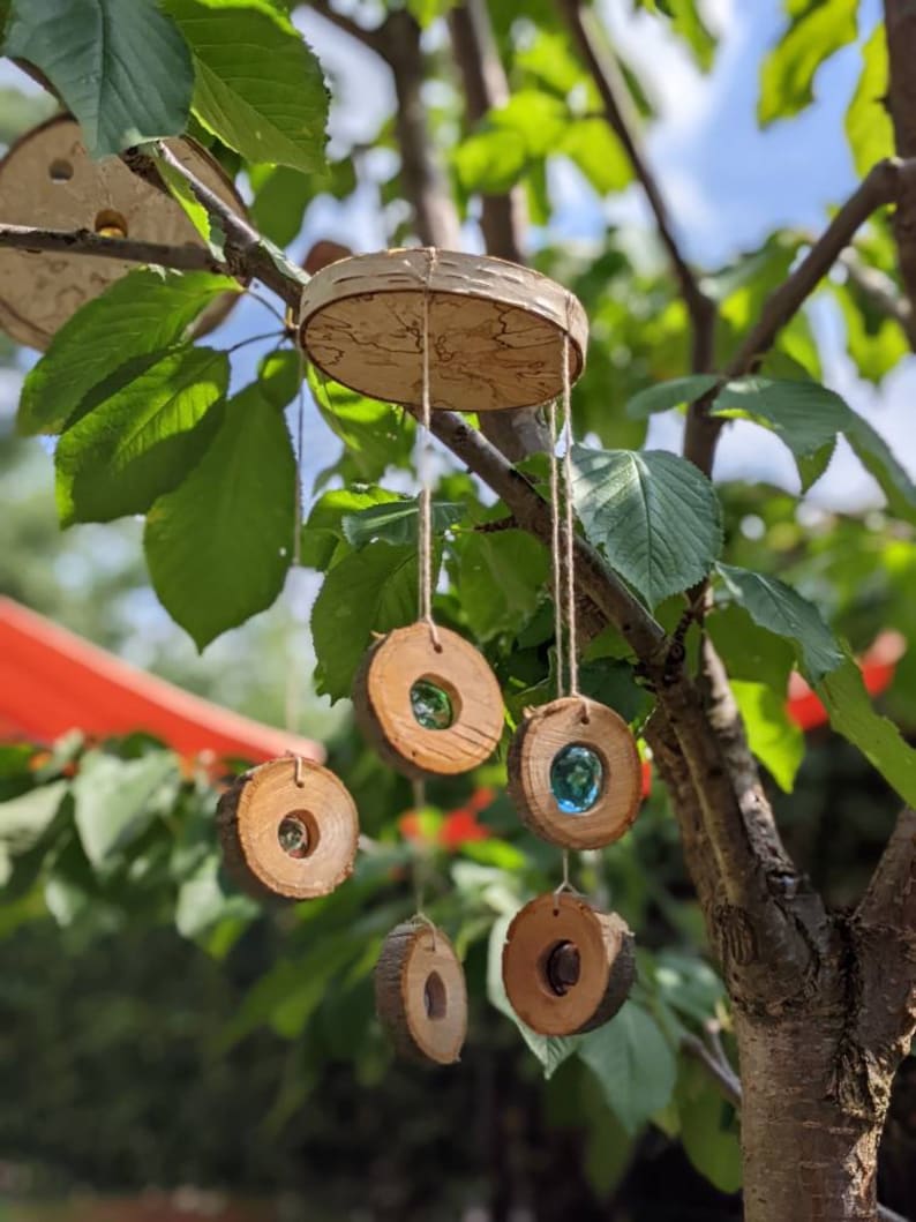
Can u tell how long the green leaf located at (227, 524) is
I make the green leaf located at (227, 524) about 10.7 centimeters.
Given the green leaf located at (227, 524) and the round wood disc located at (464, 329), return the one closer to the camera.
The round wood disc is closest.
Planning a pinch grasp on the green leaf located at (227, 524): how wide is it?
roughly 5.7 centimeters
